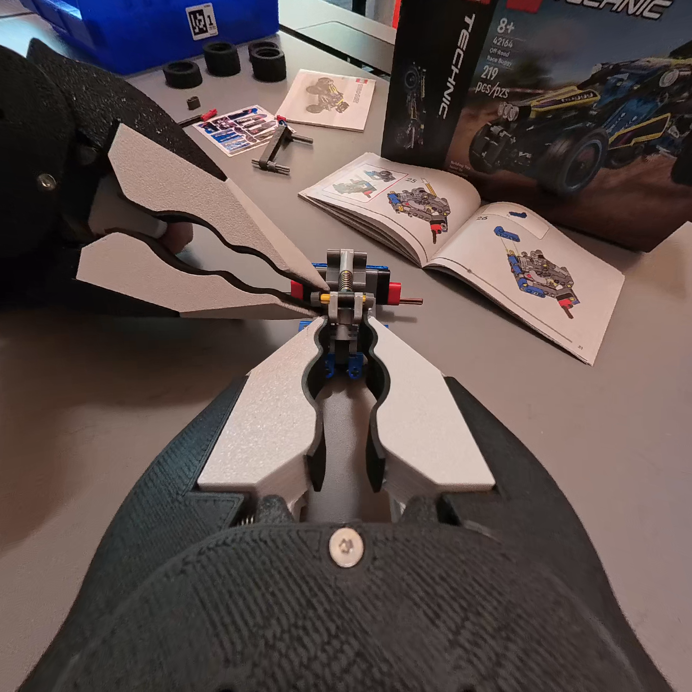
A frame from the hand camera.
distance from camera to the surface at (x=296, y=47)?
44.6 cm
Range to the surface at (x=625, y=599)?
13.3 cm
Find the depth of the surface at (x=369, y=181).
26.9 cm
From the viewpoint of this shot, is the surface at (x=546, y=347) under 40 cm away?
Yes
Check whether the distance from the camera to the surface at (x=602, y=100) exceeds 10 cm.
Yes
